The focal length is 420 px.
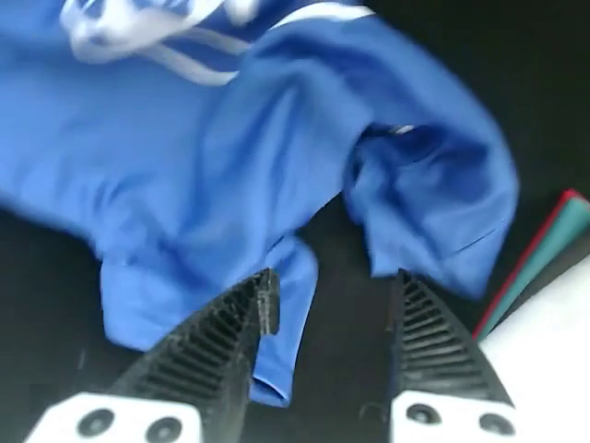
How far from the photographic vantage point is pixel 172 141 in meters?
0.228

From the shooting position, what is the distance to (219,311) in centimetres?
11.0

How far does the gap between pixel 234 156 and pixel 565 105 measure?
0.660 ft

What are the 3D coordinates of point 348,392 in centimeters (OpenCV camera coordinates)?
(3.7, 11.1, 26.4)

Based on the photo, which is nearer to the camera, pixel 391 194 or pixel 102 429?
pixel 102 429

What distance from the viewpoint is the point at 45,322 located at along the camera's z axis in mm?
250

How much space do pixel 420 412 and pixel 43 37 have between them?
0.257 metres

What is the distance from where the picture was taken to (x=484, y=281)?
0.254 meters

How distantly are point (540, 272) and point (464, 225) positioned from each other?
2.20 inches

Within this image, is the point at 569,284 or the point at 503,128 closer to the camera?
the point at 569,284

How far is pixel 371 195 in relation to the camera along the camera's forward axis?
0.230 m

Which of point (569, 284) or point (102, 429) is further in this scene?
point (569, 284)

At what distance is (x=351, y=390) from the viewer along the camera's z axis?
26.4 cm

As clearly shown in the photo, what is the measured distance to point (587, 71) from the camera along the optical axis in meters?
0.253

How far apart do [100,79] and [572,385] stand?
0.280m

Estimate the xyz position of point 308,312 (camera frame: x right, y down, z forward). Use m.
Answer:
(0.011, 0.059, 0.255)

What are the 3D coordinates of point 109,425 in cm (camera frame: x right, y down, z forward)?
(-3.2, 3.7, 7.4)

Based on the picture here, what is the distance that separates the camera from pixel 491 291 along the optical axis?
0.261 m

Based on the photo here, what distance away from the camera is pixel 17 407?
0.254 metres

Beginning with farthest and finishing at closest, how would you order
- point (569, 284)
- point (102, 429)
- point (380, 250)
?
point (380, 250), point (569, 284), point (102, 429)

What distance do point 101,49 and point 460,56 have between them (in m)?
0.203

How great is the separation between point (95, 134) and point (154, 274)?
81 millimetres

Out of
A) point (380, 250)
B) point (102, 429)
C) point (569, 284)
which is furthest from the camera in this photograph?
point (380, 250)
